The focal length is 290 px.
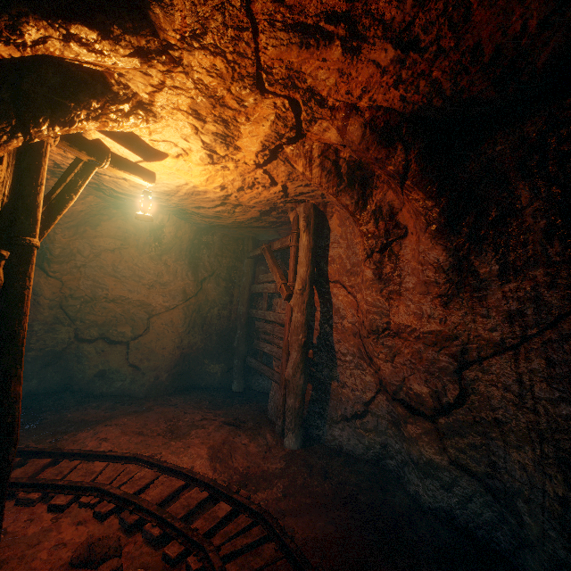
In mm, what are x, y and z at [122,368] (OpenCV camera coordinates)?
(-4137, 2120, 7254)

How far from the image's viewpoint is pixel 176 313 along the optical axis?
25.2 feet

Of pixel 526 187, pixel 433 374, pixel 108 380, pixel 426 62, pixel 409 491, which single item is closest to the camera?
pixel 426 62

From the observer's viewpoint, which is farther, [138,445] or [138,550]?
[138,445]

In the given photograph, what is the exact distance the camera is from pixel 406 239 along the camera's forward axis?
12.9ft

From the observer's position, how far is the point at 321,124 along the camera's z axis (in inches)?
119

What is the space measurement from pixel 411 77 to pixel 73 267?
7.58 meters

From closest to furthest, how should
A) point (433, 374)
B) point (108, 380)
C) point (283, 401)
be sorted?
point (433, 374) < point (283, 401) < point (108, 380)

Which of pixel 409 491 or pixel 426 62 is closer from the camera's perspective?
pixel 426 62

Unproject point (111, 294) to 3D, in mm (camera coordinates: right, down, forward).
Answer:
(-4346, 233, 7113)

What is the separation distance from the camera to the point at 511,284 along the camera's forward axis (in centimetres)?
295

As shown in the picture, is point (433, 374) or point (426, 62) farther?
point (433, 374)

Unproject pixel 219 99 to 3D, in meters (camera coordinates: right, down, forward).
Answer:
(-0.63, -1.79, 2.75)

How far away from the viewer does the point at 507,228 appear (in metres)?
2.96

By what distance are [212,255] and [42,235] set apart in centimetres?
556

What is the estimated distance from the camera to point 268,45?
2.10 m

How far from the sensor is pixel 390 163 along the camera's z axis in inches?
123

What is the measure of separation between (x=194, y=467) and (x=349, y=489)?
231 cm

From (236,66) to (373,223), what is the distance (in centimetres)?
255

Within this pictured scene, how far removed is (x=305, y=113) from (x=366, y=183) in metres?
1.40

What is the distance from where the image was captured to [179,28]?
1.96 meters

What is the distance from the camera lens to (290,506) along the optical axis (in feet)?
12.5

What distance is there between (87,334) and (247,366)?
430cm
